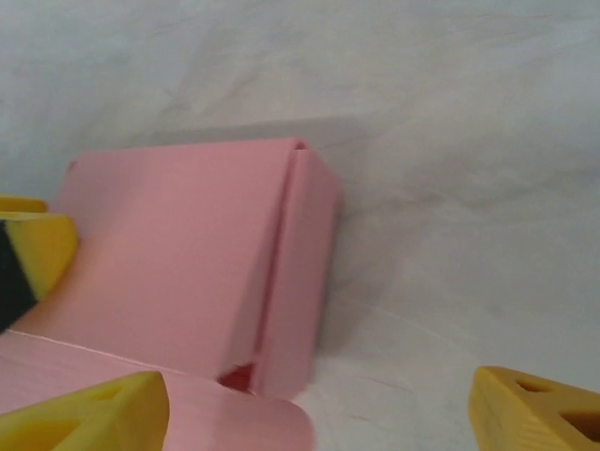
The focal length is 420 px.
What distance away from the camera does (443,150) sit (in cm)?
19.8

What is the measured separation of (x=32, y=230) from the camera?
168 millimetres

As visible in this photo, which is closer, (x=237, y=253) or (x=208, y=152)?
(x=237, y=253)

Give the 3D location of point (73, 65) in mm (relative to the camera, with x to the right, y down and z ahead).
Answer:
(-183, -129, 342)

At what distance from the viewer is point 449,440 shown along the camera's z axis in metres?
0.164

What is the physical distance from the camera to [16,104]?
0.360m

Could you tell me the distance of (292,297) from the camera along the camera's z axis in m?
0.174

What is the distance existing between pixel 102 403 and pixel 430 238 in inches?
5.94

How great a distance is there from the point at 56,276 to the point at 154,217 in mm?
47

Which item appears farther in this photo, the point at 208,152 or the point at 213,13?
the point at 213,13

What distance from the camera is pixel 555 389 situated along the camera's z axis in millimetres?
75

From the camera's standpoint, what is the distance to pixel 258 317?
6.26 inches

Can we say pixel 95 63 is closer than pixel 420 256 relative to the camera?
No

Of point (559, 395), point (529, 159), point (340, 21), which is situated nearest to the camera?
point (559, 395)

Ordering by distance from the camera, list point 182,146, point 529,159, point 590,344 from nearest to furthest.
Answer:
point 590,344
point 529,159
point 182,146

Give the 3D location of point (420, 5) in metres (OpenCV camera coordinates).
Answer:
(0.065, -0.119, 0.226)

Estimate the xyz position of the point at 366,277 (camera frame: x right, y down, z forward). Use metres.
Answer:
(0.032, 0.024, 0.196)

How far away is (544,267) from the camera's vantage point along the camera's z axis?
167 millimetres

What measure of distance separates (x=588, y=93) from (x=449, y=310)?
0.113 meters

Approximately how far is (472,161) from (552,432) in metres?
0.149

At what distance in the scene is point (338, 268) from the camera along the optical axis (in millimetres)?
203

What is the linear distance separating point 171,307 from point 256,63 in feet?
0.552

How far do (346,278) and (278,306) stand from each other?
47 mm
